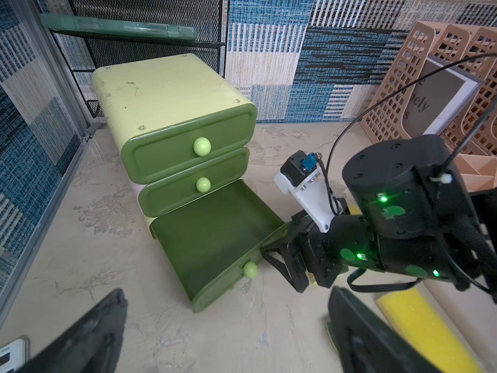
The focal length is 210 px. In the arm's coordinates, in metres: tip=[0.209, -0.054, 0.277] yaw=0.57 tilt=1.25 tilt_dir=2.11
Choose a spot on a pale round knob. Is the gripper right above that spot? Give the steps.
Pale round knob: at (202, 146)
Where the gripper would land: (217, 368)
Gap right in the image ≈ -0.033 m
Gap up in the image ≈ 0.196 m
Image right, in the arm's axes = (cos(yaw), sin(yaw)) = (cos(0.57), sin(0.57)) = (0.842, 0.540)
Image up, in the arm's axes = (-sin(yaw), cos(yaw)) = (-0.540, 0.842)
Move = gap right * image right + gap up * image up = -0.033 * (0.842, 0.540) + 0.196 * (-0.540, 0.842) = (-0.134, 0.147) m
New position = tip + move = (0.209, -0.054) + (-0.134, 0.147) = (0.075, 0.093) m
Length of the move = sqrt((-0.134)^2 + 0.147^2) = 0.199 m
Lined up (within 0.02 m)? 0.199 >= 0.02, so no
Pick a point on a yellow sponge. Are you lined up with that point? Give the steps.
Yellow sponge: at (415, 321)
Where the gripper would land: (217, 368)
Gap right in the image ≈ 0.299 m
Gap up in the image ≈ 0.049 m
Image right, in the arm's axes = (cos(yaw), sin(yaw)) = (cos(0.57), sin(0.57)) = (0.842, 0.540)
Image up, in the arm's axes = (-sin(yaw), cos(yaw)) = (-0.540, 0.842)
Move = gap right * image right + gap up * image up = 0.299 * (0.842, 0.540) + 0.049 * (-0.540, 0.842) = (0.225, 0.203) m
New position = tip + move = (0.209, -0.054) + (0.225, 0.203) = (0.434, 0.149) m
Length of the move = sqrt(0.225^2 + 0.203^2) = 0.303 m
Lined up (within 0.02 m)? 0.303 >= 0.02, so no
